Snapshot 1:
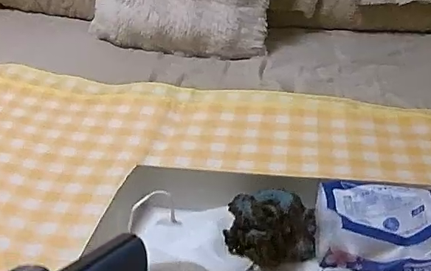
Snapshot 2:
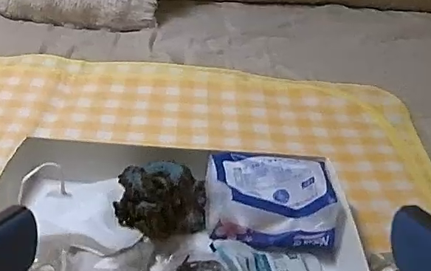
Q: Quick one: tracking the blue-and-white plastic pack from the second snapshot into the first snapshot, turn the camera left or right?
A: Right
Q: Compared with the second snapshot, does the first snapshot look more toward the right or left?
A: Left
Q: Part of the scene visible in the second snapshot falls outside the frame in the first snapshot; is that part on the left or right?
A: Right
